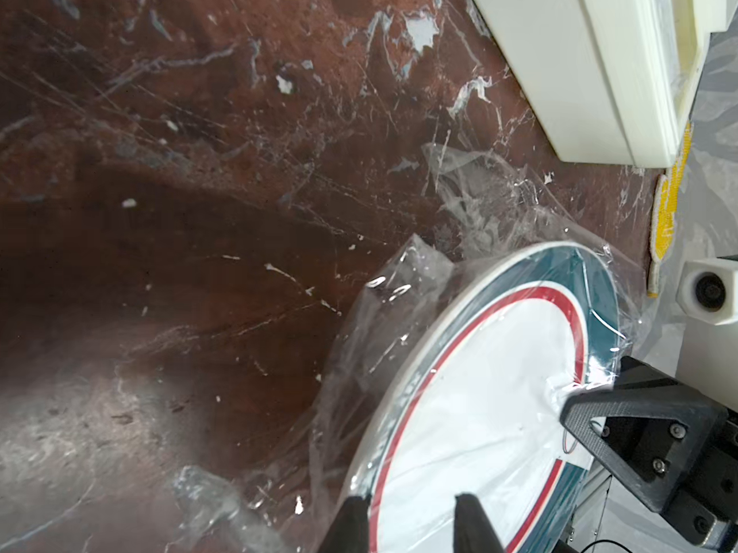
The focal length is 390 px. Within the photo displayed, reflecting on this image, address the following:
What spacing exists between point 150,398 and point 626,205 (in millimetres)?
483

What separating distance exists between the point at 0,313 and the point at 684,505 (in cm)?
29.8

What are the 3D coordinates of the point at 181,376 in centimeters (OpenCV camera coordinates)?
(-6.5, 3.4, 14.3)

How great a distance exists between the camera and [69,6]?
11.1cm

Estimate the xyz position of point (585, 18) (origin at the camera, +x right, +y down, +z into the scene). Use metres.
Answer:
(0.100, -0.111, 0.173)

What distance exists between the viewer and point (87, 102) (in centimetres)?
11.5

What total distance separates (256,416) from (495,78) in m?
0.213

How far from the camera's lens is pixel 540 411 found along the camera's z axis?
18.3 cm

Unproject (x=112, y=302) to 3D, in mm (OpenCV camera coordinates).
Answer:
(-77, 8, 127)

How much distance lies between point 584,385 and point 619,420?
0.181 ft

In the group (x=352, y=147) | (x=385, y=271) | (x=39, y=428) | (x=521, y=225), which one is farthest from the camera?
(x=521, y=225)

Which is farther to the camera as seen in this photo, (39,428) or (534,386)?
(534,386)

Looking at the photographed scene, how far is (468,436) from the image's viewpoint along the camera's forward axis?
0.509 feet

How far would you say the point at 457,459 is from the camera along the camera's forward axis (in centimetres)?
15.4

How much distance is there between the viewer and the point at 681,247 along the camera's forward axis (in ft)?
1.923

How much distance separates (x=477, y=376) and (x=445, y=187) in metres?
0.106

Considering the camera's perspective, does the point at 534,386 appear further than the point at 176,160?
Yes

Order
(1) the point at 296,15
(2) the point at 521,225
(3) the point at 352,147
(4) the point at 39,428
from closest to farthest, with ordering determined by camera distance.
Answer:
(4) the point at 39,428
(1) the point at 296,15
(3) the point at 352,147
(2) the point at 521,225

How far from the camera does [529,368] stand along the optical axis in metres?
0.168

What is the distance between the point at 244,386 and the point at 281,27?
0.412 feet

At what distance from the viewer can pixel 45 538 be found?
126 mm

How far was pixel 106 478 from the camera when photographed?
0.133 metres
